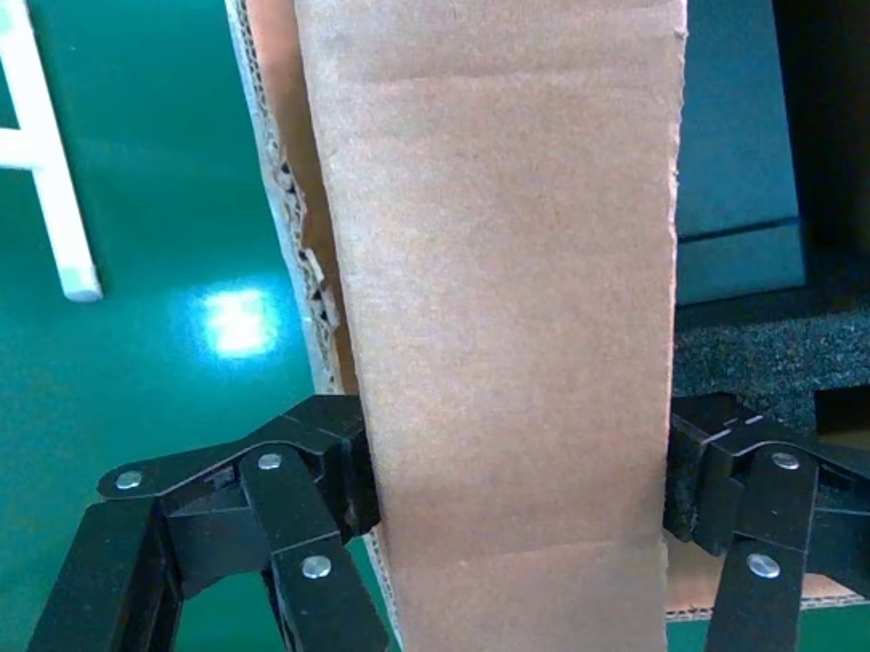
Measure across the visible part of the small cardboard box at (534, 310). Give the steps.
Real span ≈ 5.4 cm
Endpoints: (347, 310), (670, 310)
Span in pixels = 670 - 347 = 323 px
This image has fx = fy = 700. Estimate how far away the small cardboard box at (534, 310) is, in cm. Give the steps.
Depth = focal length · real span / span in pixels = 700 · 5.4 / 323 = 11.7 cm
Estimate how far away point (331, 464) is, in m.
0.127
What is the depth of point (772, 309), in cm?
39.9
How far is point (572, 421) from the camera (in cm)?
12.6
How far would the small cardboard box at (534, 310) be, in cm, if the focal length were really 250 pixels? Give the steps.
Depth = focal length · real span / span in pixels = 250 · 5.4 / 323 = 4.2 cm
